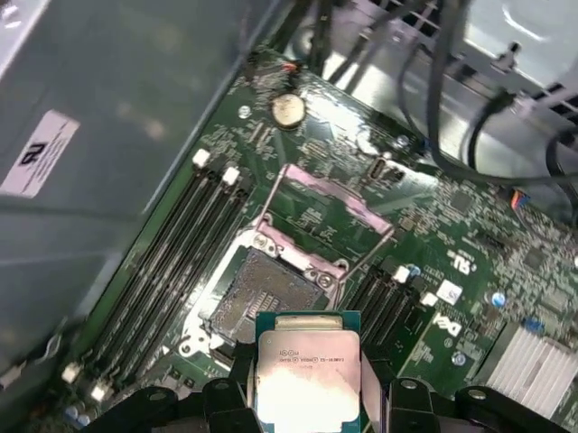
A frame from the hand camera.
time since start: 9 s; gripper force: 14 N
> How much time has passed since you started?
9 seconds have passed since the start.
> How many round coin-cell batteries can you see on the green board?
There is one coin-cell battery.
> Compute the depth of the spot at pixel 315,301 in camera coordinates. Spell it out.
twenty-two centimetres
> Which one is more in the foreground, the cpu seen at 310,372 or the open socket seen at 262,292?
the cpu
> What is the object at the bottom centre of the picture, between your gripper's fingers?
It is a computer processor with a metal lid.
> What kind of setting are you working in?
Inside an open computer case
